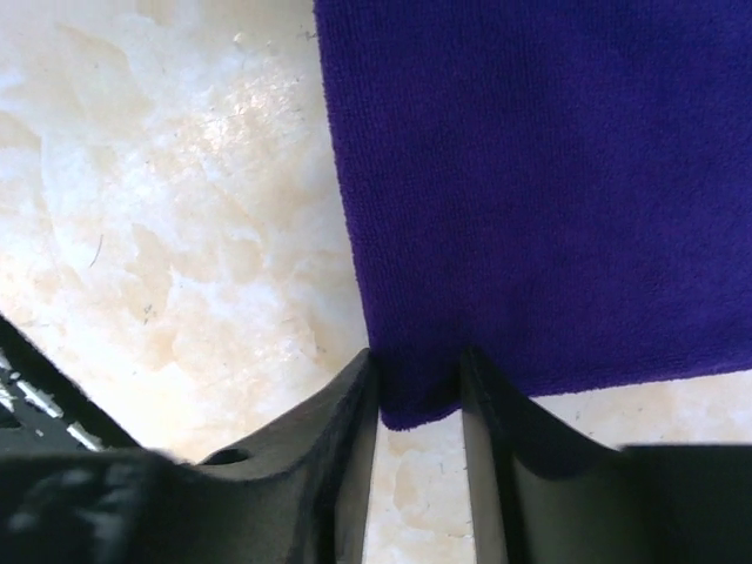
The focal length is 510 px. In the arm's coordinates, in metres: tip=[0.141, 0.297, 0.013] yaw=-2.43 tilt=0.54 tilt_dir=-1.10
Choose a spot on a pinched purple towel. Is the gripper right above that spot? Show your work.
Pinched purple towel: pixel (637, 169)
Going straight down, the gripper lands at: (421, 355)
Gap right in the image ≈ 0.056 m
Gap up in the image ≈ 0.054 m
Image right, in the arm's axes = (cos(yaw), sin(yaw)) = (cos(-2.43), sin(-2.43)) = (-0.757, -0.653)
Image up, in the arm's axes = (-sin(yaw), cos(yaw)) = (0.653, -0.757)
Move = gap right · image right + gap up · image up = 0.056 · (-0.757, -0.653) + 0.054 · (0.653, -0.757) = (-0.007, -0.077) m
Target = tip + move = (0.141, 0.297) + (-0.007, -0.077) = (0.134, 0.220) m
Distance to move = √((-0.007)² + (-0.077)²) = 0.077 m
Lined up (within 0.02 m)? 0.077 ≥ 0.02, so no
